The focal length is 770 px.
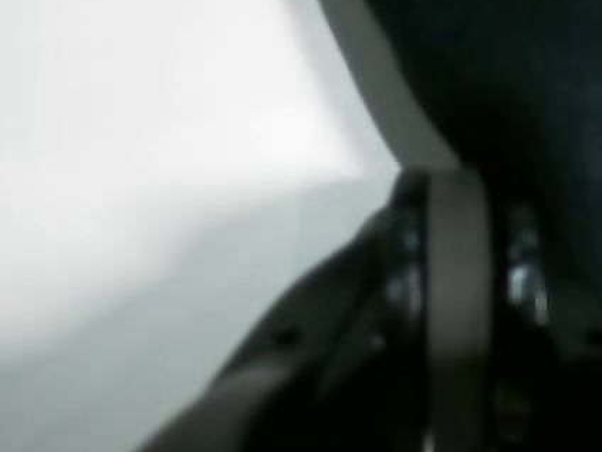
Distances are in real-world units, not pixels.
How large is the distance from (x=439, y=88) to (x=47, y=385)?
0.076 m

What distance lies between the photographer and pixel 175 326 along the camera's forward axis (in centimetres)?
12.7

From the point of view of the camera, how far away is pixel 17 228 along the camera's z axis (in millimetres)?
126

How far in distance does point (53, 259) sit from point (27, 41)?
0.033 meters

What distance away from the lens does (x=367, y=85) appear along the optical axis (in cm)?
12.6

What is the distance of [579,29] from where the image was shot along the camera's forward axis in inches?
4.68

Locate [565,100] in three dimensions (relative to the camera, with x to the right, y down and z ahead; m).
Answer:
(0.043, -0.020, 0.119)

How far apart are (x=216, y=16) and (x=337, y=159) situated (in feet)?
0.096

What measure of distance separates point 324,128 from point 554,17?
0.041 m

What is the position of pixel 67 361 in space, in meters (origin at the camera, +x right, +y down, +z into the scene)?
(-0.034, 0.021, 0.126)

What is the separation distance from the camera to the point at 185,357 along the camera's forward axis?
0.127 meters

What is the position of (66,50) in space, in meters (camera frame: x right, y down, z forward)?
(-0.035, -0.027, 0.126)

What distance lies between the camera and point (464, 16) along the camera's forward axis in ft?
0.394

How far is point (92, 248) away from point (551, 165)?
72 mm

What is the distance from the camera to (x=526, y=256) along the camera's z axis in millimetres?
95

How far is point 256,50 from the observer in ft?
0.414

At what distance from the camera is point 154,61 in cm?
12.6

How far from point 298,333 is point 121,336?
0.146 feet
